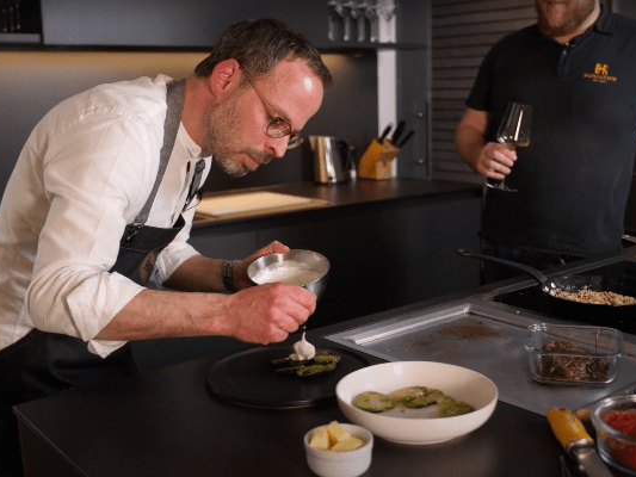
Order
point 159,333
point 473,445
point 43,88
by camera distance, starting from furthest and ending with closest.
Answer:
point 43,88 → point 159,333 → point 473,445

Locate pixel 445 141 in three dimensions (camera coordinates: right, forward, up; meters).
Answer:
(0.89, 5.23, 0.68)

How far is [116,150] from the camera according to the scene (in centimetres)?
132

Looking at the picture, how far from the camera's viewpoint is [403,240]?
12.2 ft

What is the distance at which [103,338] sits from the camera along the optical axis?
1285 millimetres

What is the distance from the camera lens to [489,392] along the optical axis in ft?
3.65

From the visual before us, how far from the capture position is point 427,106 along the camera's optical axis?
15.1 feet

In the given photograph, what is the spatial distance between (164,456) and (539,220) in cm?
195

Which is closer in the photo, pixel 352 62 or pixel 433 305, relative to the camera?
pixel 433 305

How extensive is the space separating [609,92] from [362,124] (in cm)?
198

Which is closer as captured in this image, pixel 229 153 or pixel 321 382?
pixel 321 382

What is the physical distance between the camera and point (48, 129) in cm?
142

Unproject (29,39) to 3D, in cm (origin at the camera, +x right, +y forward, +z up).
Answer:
(-113, 295, 78)

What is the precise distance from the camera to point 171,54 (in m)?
3.65

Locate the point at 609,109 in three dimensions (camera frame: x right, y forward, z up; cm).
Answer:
(100, 257, 44)

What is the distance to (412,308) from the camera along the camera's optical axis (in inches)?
66.7

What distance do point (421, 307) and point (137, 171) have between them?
712 mm

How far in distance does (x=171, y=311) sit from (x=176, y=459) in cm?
29

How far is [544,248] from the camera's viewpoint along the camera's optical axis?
2675 millimetres

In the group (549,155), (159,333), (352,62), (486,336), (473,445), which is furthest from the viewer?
(352,62)

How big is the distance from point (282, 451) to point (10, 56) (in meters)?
2.71

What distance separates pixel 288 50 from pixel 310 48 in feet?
0.21

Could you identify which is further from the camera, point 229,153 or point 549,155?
point 549,155
